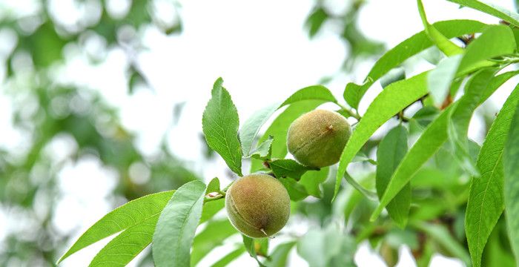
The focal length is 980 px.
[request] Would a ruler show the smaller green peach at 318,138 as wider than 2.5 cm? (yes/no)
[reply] Yes.
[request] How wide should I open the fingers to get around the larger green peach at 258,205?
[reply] About 3.8 cm.
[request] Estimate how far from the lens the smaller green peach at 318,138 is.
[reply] Approximately 58.7 cm.
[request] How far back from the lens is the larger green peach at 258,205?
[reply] 56.8 cm or so.
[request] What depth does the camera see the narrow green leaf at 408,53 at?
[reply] Estimated at 63.0 cm.
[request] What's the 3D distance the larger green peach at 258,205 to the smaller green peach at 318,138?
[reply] About 5.6 cm.
